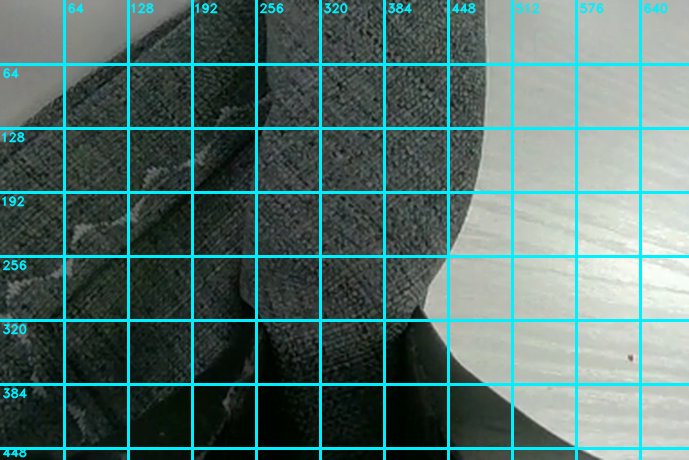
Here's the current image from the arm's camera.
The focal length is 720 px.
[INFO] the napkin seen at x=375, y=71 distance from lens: 5 inches
